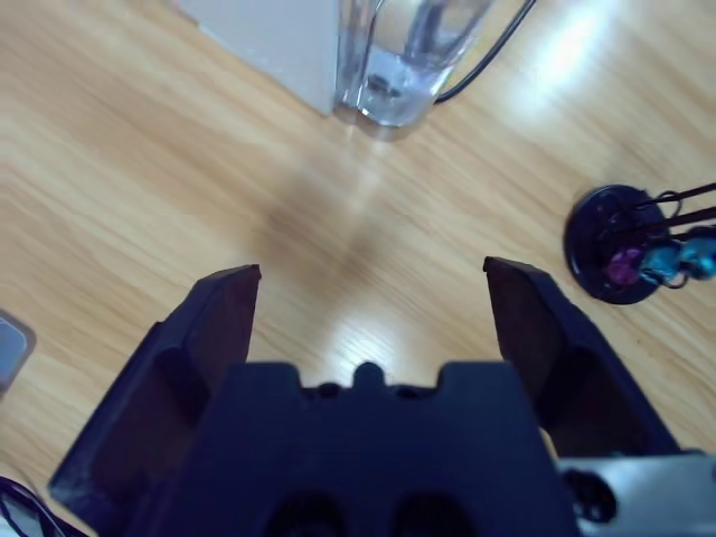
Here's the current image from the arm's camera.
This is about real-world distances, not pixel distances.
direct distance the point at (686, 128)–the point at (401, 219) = 32 cm
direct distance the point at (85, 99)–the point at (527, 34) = 38 cm
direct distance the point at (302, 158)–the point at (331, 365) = 17 cm
